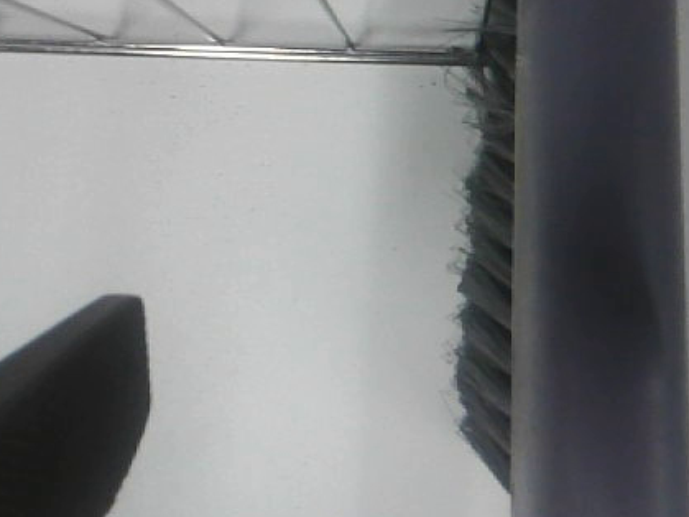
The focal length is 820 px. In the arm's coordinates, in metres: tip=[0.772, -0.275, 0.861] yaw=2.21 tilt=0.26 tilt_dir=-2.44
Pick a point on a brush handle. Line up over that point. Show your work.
Brush handle: pixel (601, 425)
Going straight down, the gripper lands at: (446, 190)
Gap right in the picture ≈ 0.027 m
Gap up in the picture ≈ -0.022 m
Picture right, in the arm's axes = (cos(yaw), sin(yaw)) = (cos(2.21), sin(2.21)) = (-0.597, 0.803)
Picture up, in the arm's axes = (-sin(yaw), cos(yaw)) = (-0.803, -0.597)
Move = gap right × picture right + gap up × picture up = 0.027 × (-0.597, 0.803) + (-0.022) × (-0.803, -0.597) = (0.002, 0.035) m
Goal = tip + move = (0.772, -0.275) + (0.002, 0.035) = (0.774, -0.240) m
Distance to move = √(0.002² + 0.035²) = 0.035 m
Lined up before moving (within 0.02 m)? 0.035 ≥ 0.02, so no
